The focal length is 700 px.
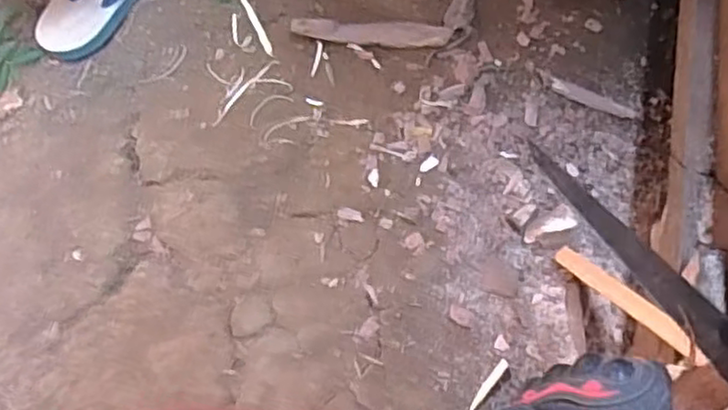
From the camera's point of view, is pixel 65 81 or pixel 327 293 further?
pixel 65 81

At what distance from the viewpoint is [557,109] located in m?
0.720

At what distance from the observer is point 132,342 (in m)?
0.676

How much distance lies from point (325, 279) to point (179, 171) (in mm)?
196

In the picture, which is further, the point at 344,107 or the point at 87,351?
the point at 344,107

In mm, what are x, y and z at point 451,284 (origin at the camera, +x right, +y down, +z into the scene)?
(84, 77, 669)

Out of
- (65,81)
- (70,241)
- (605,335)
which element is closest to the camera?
(605,335)

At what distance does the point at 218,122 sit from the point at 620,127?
0.425 metres

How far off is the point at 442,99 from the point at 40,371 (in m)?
0.464

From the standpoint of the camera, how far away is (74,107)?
2.550ft

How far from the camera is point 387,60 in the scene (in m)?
0.756

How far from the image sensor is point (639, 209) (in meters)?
0.687

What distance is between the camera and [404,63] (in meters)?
0.752

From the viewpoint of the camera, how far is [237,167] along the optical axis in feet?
2.408

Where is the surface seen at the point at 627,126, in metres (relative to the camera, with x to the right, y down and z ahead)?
(0.279, -0.083, 0.716)

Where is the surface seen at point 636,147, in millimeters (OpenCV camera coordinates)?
(285, -60, 708)

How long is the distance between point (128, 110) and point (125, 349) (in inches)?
9.99

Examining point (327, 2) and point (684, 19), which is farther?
point (327, 2)

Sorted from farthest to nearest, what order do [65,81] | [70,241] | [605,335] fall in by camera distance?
[65,81] > [70,241] > [605,335]

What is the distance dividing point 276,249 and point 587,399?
1.222ft

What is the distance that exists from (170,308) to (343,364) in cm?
17.3

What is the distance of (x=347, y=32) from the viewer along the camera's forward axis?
2.512 ft

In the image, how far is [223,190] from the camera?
2.376 feet
